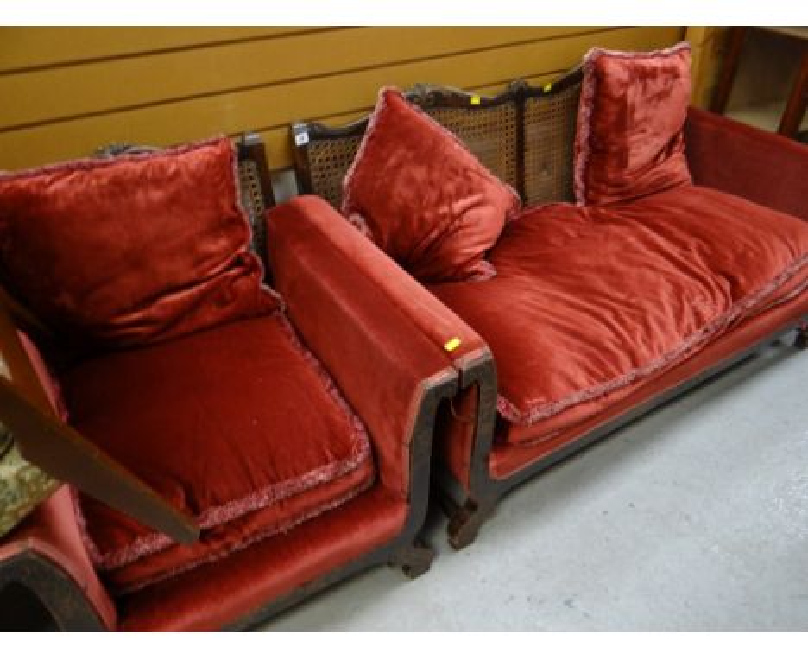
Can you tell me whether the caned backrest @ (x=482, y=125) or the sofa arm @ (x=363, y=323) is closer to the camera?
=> sofa arm
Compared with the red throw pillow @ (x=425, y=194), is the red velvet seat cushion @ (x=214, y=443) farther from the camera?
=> no
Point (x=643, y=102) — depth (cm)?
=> 215.3
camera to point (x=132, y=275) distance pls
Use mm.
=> 1602
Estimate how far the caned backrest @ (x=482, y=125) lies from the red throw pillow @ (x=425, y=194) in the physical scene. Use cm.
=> 36.8
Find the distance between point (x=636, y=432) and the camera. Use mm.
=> 2027
